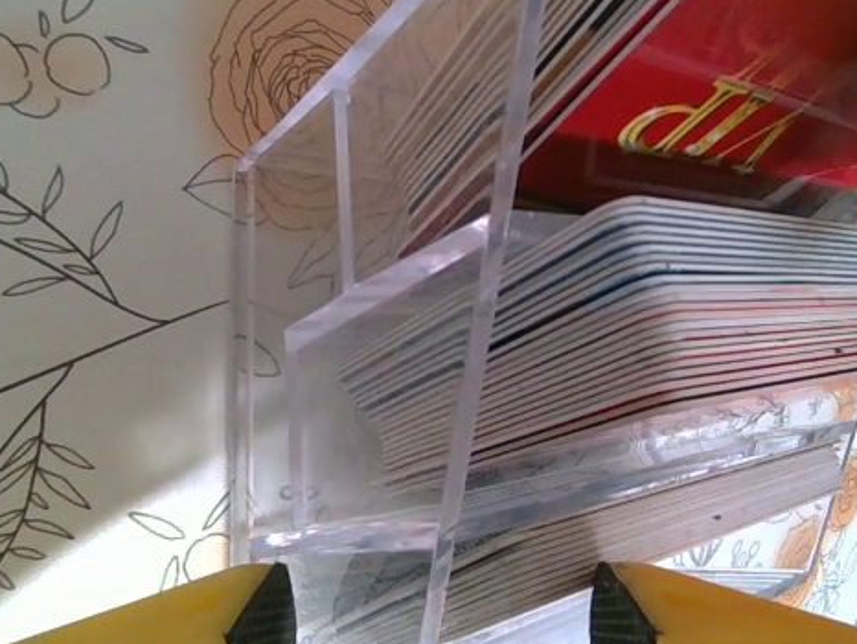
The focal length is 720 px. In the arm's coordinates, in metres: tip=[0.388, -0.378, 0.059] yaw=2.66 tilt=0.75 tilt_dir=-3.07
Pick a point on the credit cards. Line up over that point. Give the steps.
Credit cards: pixel (661, 315)
Going straight down, the gripper lands at: (441, 596)
Error right in the picture ≈ 0.002 m
Error up in the picture ≈ 0.038 m
Picture right, in the arm's axes = (cos(yaw), sin(yaw)) = (cos(2.66), sin(2.66)) = (-0.886, 0.463)
Picture up, in the arm's axes = (-sin(yaw), cos(yaw)) = (-0.463, -0.886)
Move = error right × picture right + error up × picture up = 0.002 × (-0.886, 0.463) + 0.038 × (-0.463, -0.886) = (-0.019, -0.033) m
New position = tip + move = (0.388, -0.378) + (-0.019, -0.033) = (0.369, -0.411) m
Distance to move = √((-0.019)² + (-0.033)²) = 0.038 m
Lined up before moving (within 0.02 m)? 0.038 ≥ 0.02, so no
